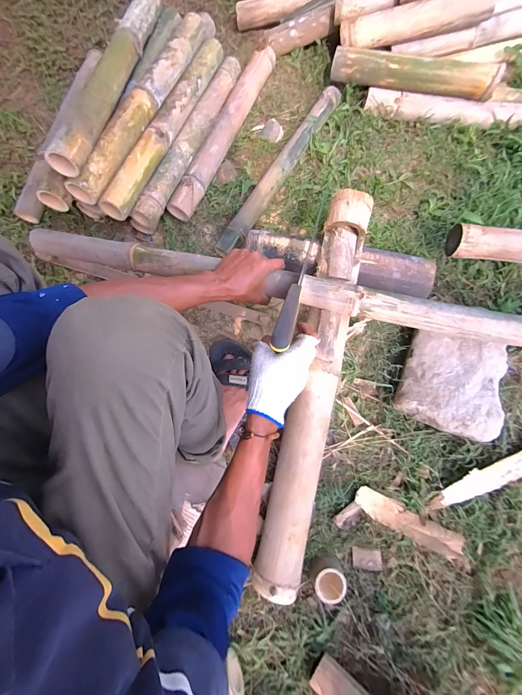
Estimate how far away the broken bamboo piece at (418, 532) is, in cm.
59.1
